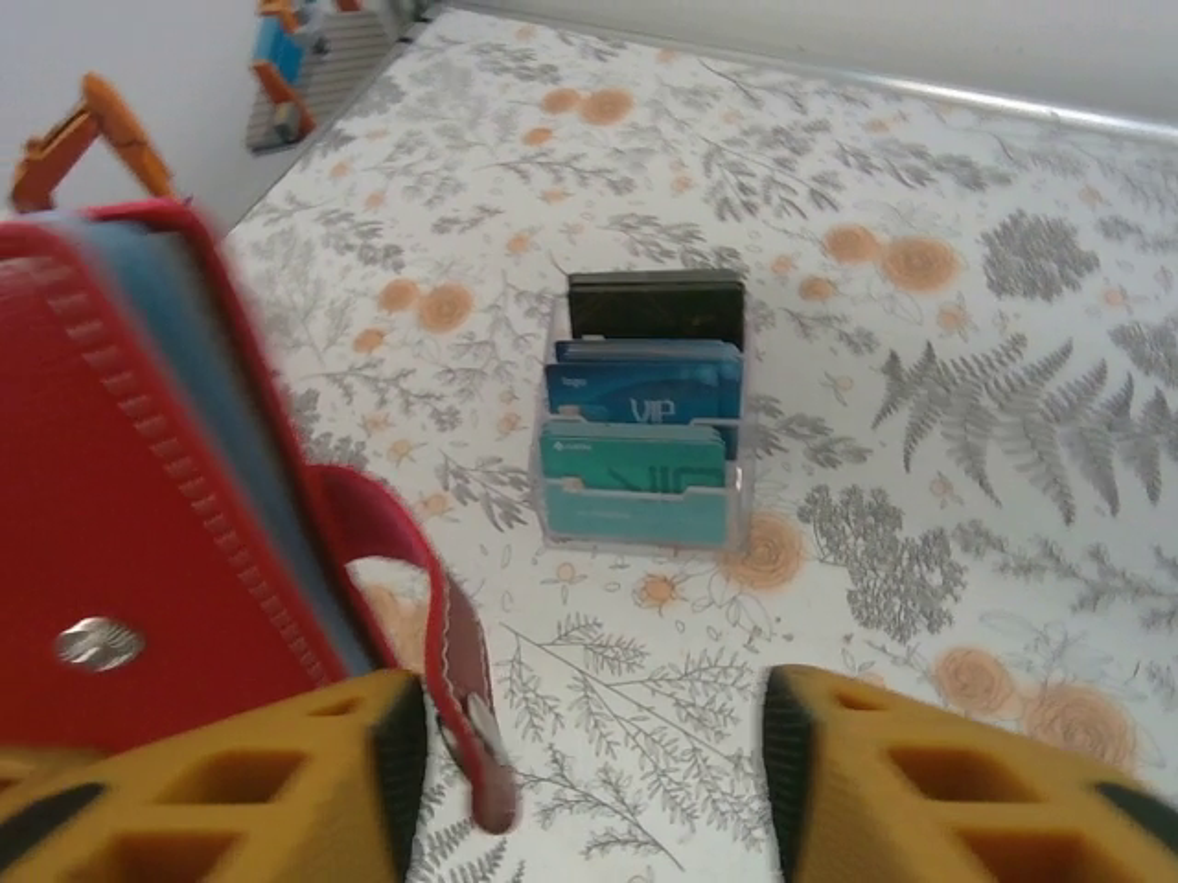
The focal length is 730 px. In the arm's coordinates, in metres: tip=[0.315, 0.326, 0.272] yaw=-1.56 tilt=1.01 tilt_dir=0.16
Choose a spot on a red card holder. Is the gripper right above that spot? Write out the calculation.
Red card holder: pixel (133, 532)
Going straight down, the gripper lands at: (738, 815)
Gap right in the image ≈ -0.048 m
Gap up in the image ≈ 0.016 m
Image right, in the arm's axes = (cos(yaw), sin(yaw)) = (cos(-1.56), sin(-1.56)) = (0.011, -1.000)
Image up, in the arm's axes = (-sin(yaw), cos(yaw)) = (1.000, 0.011)
Move = gap right × image right + gap up × image up = -0.048 × (0.011, -1.000) + 0.016 × (1.000, 0.011) = (0.015, 0.048) m
Target = tip + move = (0.315, 0.326) + (0.015, 0.048) = (0.330, 0.374) m
Distance to move = √(0.015² + 0.048²) = 0.050 m
Lined up (within 0.02 m)? 0.050 ≥ 0.02, so no
